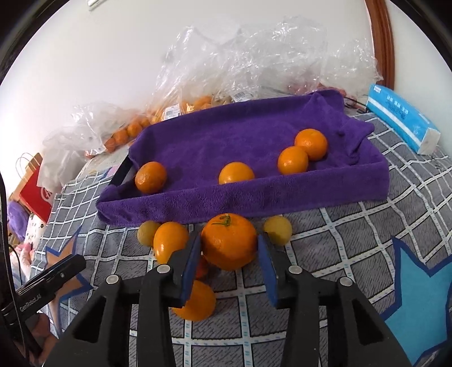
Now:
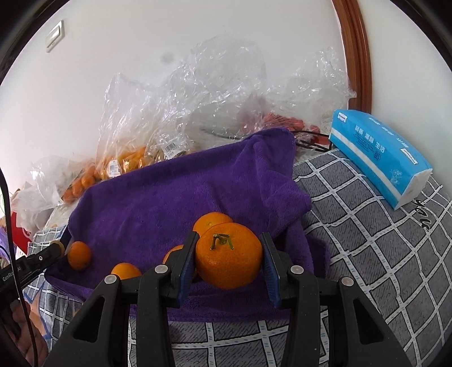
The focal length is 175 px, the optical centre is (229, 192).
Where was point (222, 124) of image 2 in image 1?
[287, 81]
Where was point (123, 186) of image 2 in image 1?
[194, 122]
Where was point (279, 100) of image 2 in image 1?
[325, 73]
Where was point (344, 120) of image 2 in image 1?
[378, 91]
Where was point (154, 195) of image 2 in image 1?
[231, 128]
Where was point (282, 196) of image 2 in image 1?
[354, 123]
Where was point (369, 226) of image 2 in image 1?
[404, 156]
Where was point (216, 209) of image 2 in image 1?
hidden
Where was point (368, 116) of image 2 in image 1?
[394, 92]
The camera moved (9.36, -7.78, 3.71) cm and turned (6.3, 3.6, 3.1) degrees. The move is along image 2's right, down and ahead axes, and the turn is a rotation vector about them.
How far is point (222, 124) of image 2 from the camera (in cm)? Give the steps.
Match in image 1: (287, 81)
Lens distortion: too large to triangulate
Depth by eye: about 26.3 cm
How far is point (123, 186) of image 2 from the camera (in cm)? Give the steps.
Match in image 1: (194, 122)
Lens distortion: too large to triangulate
Depth by eye: about 25.7 cm
